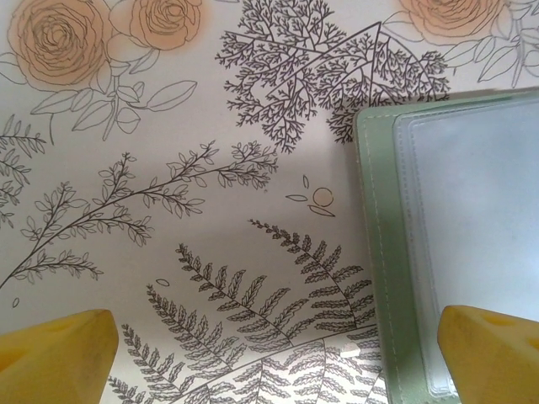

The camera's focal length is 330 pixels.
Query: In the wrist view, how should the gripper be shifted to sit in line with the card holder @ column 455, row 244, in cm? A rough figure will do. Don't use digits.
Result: Six centimetres right, then one centimetre up.
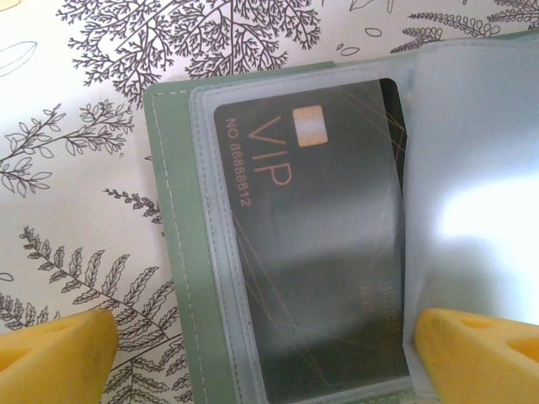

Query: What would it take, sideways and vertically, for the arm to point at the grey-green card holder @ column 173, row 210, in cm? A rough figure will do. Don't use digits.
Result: Three centimetres left, then three centimetres up.
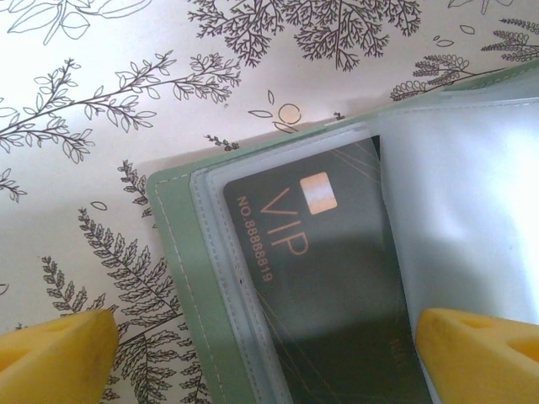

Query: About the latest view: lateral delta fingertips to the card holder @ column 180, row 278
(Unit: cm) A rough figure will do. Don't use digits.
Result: Three centimetres left.
